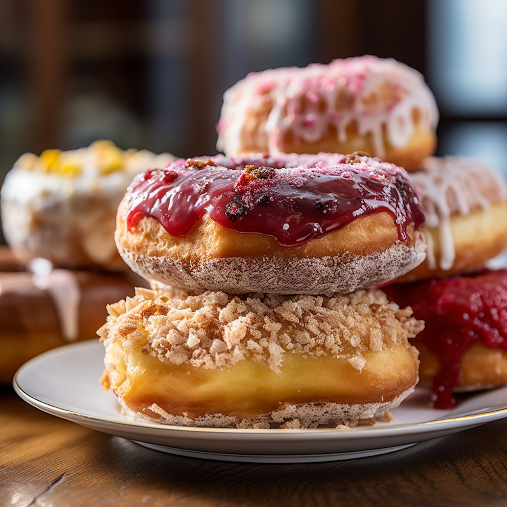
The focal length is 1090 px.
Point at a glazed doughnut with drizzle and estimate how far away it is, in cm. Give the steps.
Pixel: (332, 111)
Endpoints: (221, 113), (437, 110)
Span in pixels = √((437 - 221)² + (113 - 110)²) = 216 px
Real span ≈ 8.1 cm
Depth = focal length · real span / span in pixels = 1090 · 8.1 / 216 = 40.9 cm
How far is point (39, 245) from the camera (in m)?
0.464
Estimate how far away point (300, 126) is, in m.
0.402
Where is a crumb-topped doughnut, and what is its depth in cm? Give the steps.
Pixel: (257, 358)
Endpoints: (105, 358), (417, 360)
Span in pixels = √((417 - 105)² + (360 - 358)²) = 312 px
Real span ≈ 9.2 cm
Depth = focal length · real span / span in pixels = 1090 · 9.2 / 312 = 32.1 cm
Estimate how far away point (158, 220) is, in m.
0.332
